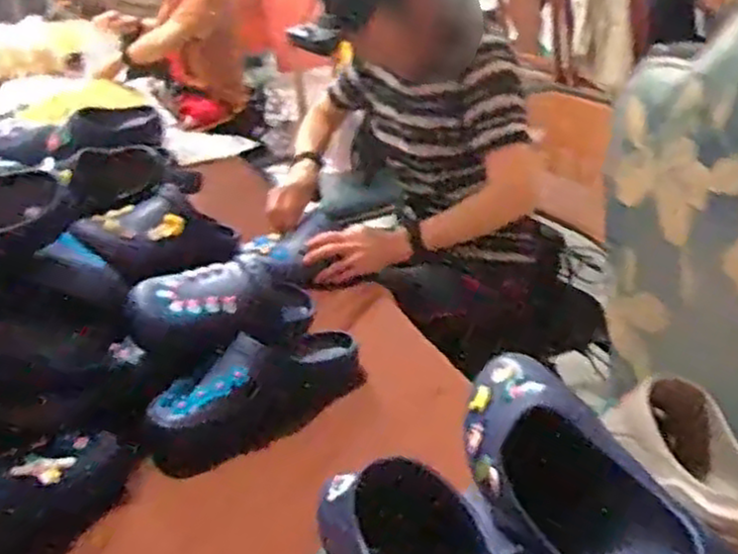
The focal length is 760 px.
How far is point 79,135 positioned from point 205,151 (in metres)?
0.50

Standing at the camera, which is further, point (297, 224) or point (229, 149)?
point (229, 149)

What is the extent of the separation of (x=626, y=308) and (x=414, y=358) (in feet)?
1.04

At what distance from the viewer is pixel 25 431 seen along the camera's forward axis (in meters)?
0.80

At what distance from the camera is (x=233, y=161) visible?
200.3 centimetres

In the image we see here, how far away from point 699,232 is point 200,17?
2240 mm

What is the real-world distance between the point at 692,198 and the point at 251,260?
22.36 inches

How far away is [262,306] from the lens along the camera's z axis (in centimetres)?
101.7

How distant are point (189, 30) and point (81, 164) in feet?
4.72

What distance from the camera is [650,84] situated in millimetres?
692

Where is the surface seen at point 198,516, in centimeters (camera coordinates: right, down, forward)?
(-18.2, 25.6, 80.9)

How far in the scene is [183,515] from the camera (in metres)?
0.81

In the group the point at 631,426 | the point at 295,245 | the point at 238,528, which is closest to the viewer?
the point at 631,426

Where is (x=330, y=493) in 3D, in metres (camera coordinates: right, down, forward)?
(-0.032, 0.182, 0.637)

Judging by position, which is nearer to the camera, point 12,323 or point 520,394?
point 520,394

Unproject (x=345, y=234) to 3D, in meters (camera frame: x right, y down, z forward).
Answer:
(-0.041, -0.074, 1.342)

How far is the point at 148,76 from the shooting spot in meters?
2.42

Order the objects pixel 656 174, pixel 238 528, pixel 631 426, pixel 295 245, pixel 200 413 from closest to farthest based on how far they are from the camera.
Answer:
pixel 631 426
pixel 656 174
pixel 238 528
pixel 200 413
pixel 295 245

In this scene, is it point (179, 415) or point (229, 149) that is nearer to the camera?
point (179, 415)

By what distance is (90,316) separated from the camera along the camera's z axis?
35.35 inches

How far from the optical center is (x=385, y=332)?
40.56 inches

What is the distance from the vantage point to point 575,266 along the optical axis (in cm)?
147.6

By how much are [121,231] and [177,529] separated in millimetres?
527
